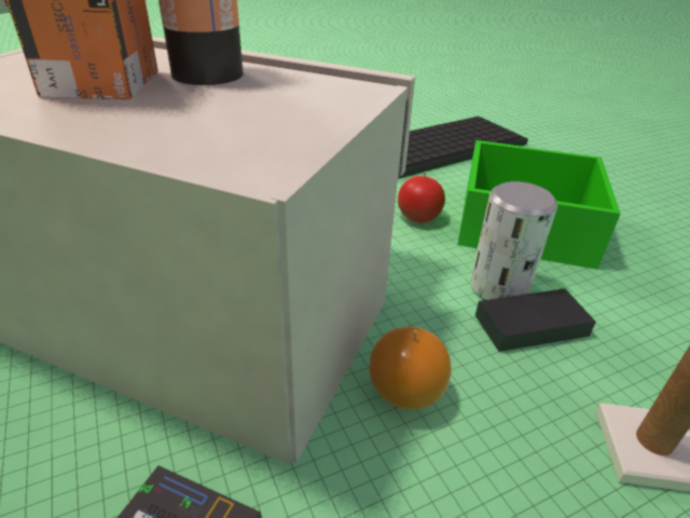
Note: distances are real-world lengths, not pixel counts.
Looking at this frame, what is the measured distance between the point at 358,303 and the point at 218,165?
0.203 m

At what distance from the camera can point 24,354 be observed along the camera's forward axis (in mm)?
473

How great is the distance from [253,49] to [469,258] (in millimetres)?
1072

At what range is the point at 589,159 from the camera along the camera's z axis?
69.0 cm

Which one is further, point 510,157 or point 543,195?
point 510,157

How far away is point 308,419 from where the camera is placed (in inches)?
15.46

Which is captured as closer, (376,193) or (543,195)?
(376,193)

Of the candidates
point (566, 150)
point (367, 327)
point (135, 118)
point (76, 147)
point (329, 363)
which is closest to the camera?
point (76, 147)

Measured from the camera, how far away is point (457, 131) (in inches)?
36.17

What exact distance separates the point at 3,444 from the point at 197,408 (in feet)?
0.512

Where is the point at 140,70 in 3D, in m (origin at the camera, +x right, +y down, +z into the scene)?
(-0.158, -0.146, 0.387)

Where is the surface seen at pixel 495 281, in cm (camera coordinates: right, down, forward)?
(16.1, 2.4, 53.5)

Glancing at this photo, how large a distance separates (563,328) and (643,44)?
60.94 inches

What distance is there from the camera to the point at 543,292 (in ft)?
1.762

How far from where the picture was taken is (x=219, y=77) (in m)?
0.401

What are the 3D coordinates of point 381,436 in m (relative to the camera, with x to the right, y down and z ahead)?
(0.030, 0.147, 0.414)

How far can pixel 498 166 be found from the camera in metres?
0.730

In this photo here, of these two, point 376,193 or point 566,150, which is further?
point 566,150

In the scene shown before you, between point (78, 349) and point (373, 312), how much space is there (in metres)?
0.272

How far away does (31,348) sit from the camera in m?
0.463

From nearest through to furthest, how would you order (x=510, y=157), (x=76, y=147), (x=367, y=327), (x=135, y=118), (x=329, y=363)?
(x=76, y=147), (x=135, y=118), (x=329, y=363), (x=367, y=327), (x=510, y=157)

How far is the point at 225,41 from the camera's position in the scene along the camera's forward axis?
391 mm

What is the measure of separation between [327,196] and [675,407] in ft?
0.972
